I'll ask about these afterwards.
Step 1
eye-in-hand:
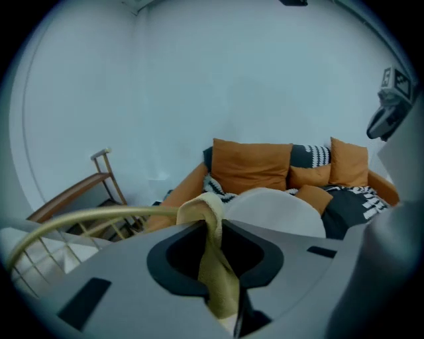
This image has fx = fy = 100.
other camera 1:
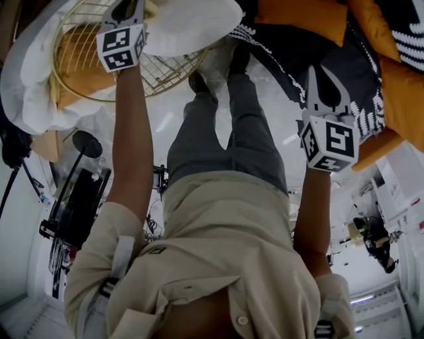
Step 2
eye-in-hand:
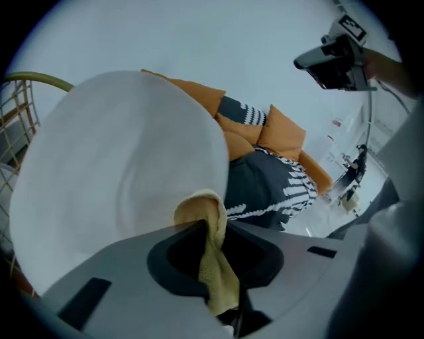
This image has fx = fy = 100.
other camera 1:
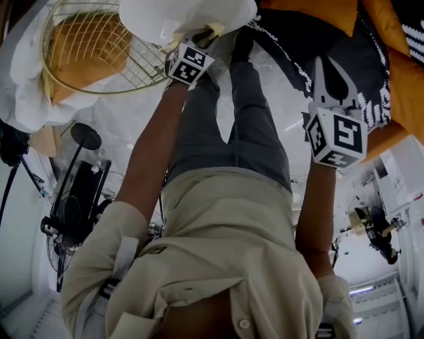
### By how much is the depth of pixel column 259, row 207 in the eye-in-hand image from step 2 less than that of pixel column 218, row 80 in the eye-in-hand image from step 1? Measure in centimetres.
19.5 cm.

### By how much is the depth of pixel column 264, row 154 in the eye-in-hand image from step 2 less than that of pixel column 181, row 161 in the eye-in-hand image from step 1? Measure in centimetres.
18.6 cm.

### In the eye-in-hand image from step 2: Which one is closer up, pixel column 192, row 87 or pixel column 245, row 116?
Pixel column 192, row 87.

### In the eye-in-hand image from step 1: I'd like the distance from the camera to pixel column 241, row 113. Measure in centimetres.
67.3 cm.

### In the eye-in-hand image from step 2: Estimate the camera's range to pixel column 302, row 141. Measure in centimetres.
80.4 cm.

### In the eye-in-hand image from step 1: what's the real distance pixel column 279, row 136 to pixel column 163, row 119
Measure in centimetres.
99.4 cm.

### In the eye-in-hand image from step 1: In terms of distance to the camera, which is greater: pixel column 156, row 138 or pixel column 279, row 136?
Pixel column 156, row 138.

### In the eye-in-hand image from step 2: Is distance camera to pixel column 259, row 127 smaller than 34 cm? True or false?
False.

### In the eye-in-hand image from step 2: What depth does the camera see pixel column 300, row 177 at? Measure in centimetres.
65.5 cm.

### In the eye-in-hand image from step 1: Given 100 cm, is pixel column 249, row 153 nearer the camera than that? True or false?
True.

